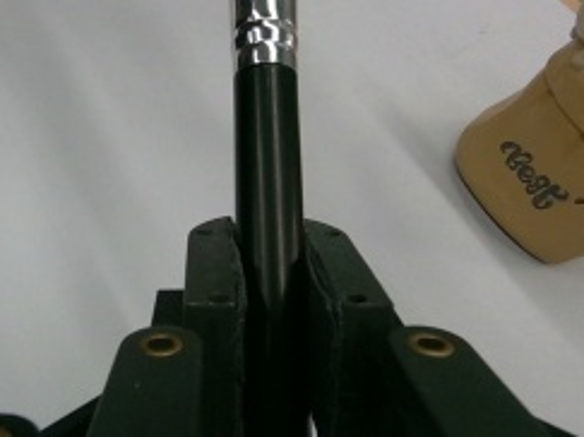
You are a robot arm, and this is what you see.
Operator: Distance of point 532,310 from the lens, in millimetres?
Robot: About 237 mm.
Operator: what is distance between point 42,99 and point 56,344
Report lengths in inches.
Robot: About 4.4 in apart.
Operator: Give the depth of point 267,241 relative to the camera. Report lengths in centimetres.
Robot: Its depth is about 8.5 cm.
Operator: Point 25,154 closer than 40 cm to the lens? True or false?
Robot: true
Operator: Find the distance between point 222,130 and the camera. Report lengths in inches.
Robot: About 9.4 in.
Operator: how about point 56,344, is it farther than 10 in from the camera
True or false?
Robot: false
